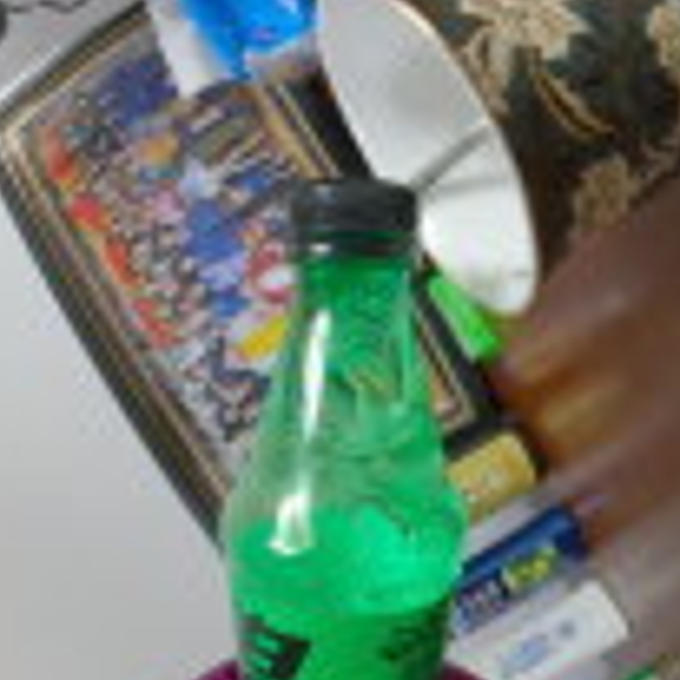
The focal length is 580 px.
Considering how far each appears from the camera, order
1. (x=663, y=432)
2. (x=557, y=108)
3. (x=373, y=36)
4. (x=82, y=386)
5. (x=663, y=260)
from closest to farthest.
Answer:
(x=557, y=108) < (x=373, y=36) < (x=663, y=260) < (x=663, y=432) < (x=82, y=386)

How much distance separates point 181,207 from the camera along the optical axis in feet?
1.909

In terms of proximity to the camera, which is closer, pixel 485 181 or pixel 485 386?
pixel 485 181

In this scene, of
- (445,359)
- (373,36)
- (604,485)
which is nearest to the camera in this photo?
(373,36)

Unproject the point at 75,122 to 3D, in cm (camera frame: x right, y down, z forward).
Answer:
(-29.4, -26.0, 57.6)

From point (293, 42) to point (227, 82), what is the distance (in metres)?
0.192

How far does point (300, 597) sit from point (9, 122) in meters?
0.684

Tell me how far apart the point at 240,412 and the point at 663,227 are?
0.493m

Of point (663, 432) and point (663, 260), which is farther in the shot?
point (663, 432)

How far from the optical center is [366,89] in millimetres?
162

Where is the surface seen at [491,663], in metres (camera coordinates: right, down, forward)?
(0.158, 0.324, 0.509)

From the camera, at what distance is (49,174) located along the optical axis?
59.0cm

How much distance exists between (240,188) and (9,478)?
0.459 m

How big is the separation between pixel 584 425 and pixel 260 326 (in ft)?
1.109

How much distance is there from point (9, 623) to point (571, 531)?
0.749m

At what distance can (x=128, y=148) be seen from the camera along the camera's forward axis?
577 mm

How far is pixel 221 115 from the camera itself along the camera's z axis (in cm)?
56.5

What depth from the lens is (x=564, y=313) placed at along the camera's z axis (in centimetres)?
33.0

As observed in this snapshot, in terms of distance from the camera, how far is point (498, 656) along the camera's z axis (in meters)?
0.512

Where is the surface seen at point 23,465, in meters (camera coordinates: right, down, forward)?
(-0.401, 0.143, 0.638)

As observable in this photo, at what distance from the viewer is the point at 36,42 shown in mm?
439

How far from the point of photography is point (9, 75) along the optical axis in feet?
1.479
